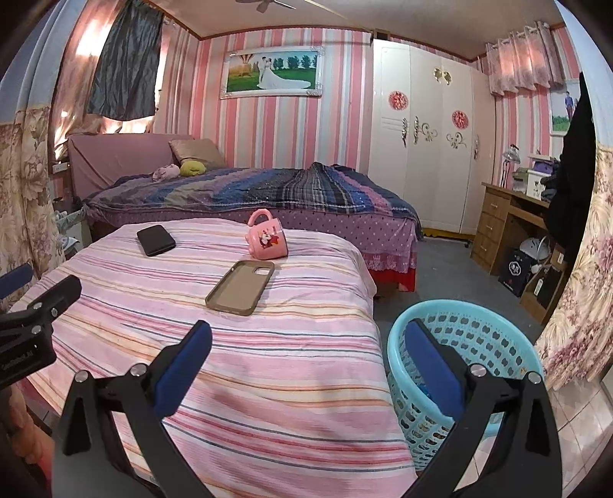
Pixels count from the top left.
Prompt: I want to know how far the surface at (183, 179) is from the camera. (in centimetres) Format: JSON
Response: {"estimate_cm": 160.5}

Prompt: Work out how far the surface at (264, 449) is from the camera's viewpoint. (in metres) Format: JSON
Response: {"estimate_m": 0.142}

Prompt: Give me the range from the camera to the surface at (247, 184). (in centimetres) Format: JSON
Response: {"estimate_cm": 123.4}

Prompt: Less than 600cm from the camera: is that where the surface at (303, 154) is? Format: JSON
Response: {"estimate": true}

